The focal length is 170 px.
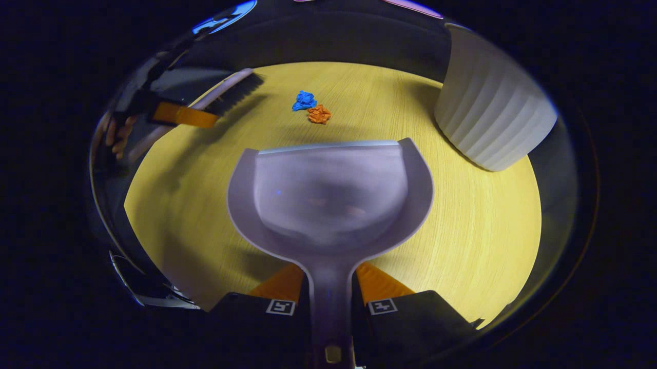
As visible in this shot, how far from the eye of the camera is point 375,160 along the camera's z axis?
0.174 m

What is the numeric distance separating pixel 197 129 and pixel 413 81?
53.4cm

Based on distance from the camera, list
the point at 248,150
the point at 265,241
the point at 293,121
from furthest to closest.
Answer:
the point at 293,121, the point at 248,150, the point at 265,241

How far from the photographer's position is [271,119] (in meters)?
0.240

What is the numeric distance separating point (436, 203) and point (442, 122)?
0.462ft

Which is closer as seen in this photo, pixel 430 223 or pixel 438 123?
pixel 430 223

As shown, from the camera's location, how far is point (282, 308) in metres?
0.060

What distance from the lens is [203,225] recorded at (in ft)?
0.565

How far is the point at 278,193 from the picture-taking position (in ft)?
0.576

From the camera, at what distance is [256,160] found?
0.186 m

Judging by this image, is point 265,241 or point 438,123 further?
point 438,123

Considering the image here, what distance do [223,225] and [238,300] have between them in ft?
0.465

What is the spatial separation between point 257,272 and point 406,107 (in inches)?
13.97

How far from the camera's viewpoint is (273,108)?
0.254 metres

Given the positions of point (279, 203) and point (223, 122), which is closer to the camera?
point (279, 203)

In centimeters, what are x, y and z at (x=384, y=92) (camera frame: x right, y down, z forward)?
(10.8, -21.3, 25.7)

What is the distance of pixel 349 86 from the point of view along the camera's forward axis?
27.0 centimetres

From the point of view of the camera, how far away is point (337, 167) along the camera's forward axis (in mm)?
176

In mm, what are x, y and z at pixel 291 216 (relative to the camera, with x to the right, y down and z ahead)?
(-40, 33, 167)

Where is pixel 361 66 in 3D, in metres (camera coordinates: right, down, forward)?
(0.088, -0.380, 0.324)

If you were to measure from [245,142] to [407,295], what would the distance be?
28.2cm

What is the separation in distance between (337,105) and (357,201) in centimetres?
19.0

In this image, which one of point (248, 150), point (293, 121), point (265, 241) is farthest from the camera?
point (293, 121)
